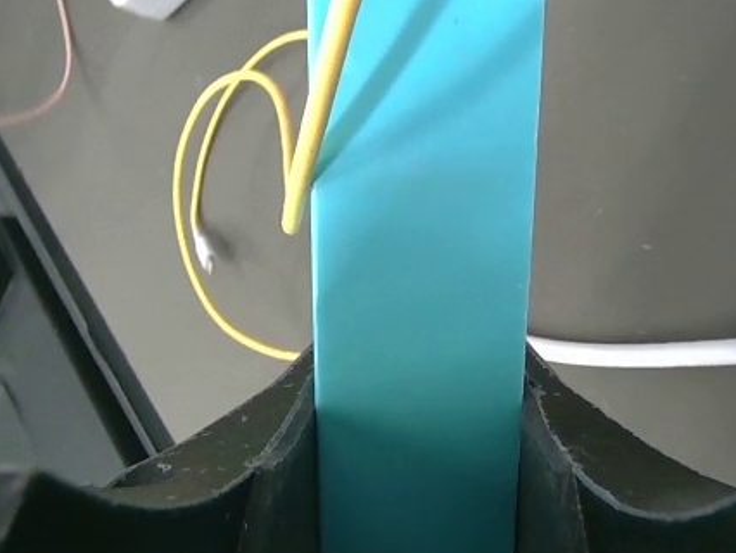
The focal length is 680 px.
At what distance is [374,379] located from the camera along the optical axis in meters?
0.100

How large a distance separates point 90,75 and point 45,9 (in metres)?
0.072

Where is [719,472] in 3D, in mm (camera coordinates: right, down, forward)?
(103, 57, 189)

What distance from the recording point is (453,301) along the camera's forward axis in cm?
9.6

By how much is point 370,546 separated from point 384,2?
0.261 feet

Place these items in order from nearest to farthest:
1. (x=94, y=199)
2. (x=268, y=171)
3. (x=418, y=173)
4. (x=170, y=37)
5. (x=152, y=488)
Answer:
1. (x=152, y=488)
2. (x=418, y=173)
3. (x=268, y=171)
4. (x=170, y=37)
5. (x=94, y=199)

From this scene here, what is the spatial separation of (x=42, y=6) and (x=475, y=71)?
435 mm

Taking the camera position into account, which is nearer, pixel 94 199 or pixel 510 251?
pixel 510 251

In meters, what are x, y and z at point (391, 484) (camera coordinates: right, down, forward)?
(0.004, 0.031, 0.103)

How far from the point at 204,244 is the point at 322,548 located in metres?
0.246

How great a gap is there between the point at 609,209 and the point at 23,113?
39.4cm

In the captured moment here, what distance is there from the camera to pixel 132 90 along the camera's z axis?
1.231 feet

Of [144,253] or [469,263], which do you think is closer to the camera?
[469,263]

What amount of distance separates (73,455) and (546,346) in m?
0.301

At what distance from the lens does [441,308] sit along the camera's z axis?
0.096 metres

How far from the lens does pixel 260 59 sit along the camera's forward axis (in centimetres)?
31.1

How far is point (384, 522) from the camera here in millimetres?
105

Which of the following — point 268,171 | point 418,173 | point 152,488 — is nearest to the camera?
point 152,488

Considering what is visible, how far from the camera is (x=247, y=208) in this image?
0.317m

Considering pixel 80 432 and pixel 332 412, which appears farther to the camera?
pixel 80 432

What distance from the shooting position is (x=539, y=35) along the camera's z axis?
0.086 metres

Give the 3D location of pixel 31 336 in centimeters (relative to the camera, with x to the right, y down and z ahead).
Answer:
(-20.4, 3.6, 43.6)

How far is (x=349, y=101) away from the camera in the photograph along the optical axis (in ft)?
0.298
